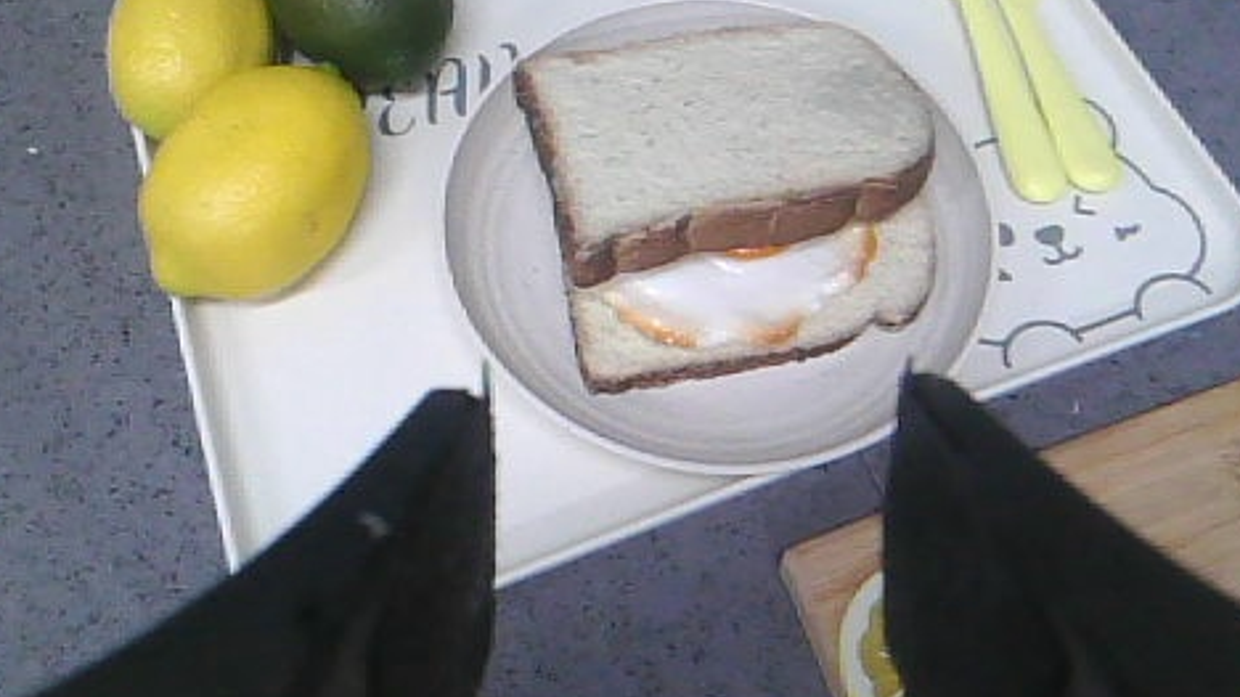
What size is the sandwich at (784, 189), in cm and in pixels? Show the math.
Physical size ~ 13.0 cm
Opposite edges: (555, 226), (929, 167)
Apparent size = sqrt((929 - 555)**2 + (226 - 167)**2) = 379 px
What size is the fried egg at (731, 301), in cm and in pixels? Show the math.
Physical size ~ 8.7 cm
Opposite edges: (626, 322), (866, 275)
Apparent size = sqrt((866 - 626)**2 + (322 - 275)**2) = 245 px
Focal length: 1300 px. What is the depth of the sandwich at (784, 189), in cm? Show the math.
Depth = focal length * physical size / apparent size = 1300 * 13.0 / 379 = 44.6 cm
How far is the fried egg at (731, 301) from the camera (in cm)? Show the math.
Depth = focal length * physical size / apparent size = 1300 * 8.7 / 245 = 46.2 cm
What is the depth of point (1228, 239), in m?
0.493
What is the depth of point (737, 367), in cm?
44.4
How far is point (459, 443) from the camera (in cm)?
10.4
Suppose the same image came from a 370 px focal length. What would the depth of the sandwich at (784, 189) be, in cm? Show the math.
Depth = focal length * physical size / apparent size = 370 * 13.0 / 379 = 12.7 cm
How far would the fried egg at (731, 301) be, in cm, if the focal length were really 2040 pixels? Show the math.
Depth = focal length * physical size / apparent size = 2040 * 8.7 / 245 = 72.4 cm
